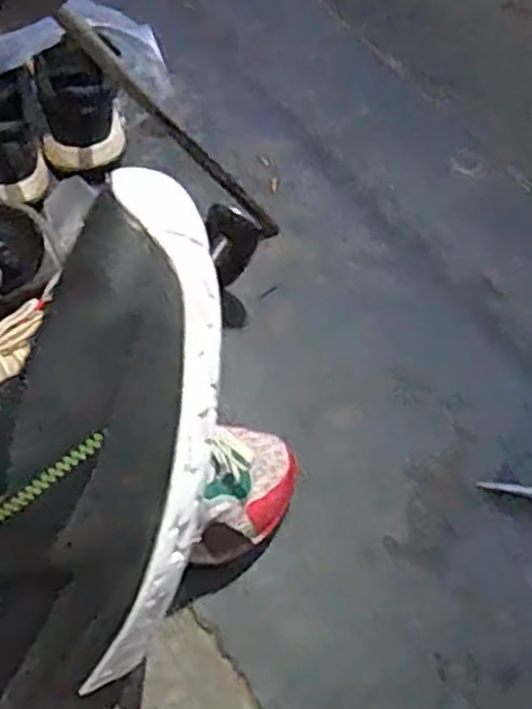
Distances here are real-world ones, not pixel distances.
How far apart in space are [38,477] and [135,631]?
2.06 inches

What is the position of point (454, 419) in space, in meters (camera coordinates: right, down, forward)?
(0.185, 0.058, 0.812)

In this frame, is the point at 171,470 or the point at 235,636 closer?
the point at 171,470

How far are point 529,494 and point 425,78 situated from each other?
521 millimetres

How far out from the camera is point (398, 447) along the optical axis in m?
0.803

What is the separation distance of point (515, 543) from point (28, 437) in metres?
0.663

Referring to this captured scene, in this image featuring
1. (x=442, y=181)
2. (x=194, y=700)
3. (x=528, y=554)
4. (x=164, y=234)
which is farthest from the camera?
(x=442, y=181)

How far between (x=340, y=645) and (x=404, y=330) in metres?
0.302

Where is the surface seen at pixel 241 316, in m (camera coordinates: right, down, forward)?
(-0.026, -0.042, 0.826)

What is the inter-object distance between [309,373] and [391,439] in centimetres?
10.1

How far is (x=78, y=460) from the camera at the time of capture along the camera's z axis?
0.206m

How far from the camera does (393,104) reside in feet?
3.149

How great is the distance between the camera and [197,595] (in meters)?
0.728

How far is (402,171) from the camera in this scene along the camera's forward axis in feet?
3.026

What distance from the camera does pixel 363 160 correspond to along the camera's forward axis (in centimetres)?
92.3

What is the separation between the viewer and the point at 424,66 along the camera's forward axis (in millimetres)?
991

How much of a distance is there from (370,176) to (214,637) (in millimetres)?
509

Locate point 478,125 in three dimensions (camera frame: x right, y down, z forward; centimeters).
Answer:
(26.1, -28.3, 95.8)

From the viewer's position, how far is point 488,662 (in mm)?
730

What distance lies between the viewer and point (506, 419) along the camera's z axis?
2.676 ft

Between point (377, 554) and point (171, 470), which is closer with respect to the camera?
point (171, 470)

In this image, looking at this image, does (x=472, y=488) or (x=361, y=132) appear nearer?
(x=472, y=488)

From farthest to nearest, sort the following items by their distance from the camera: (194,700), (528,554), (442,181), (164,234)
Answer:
(442,181) → (528,554) → (194,700) → (164,234)
